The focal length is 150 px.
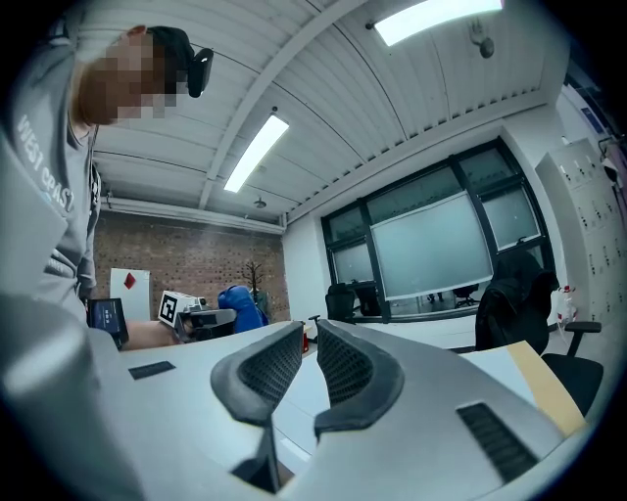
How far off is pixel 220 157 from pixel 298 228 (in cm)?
216.5

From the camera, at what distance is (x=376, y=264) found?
91.81 inches

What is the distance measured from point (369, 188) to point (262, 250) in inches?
101.51

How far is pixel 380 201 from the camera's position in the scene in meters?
2.49

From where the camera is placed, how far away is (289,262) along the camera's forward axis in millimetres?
3484

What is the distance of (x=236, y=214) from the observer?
3.12 m

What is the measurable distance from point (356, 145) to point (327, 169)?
23.73 inches

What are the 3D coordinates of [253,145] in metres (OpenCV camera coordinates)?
(-0.556, -1.012, 1.233)

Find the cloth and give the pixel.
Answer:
(240, 305)

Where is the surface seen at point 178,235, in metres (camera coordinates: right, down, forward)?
(-2.345, -0.235, 2.143)

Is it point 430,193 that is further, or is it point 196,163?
point 430,193

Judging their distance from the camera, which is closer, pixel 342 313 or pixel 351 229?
pixel 342 313

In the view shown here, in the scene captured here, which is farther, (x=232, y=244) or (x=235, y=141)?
(x=232, y=244)

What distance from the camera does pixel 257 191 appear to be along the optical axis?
97.95 inches

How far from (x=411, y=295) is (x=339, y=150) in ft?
7.88

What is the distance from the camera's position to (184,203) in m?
2.26

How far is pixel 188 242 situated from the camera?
88.54 inches

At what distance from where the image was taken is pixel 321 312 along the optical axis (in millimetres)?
2690
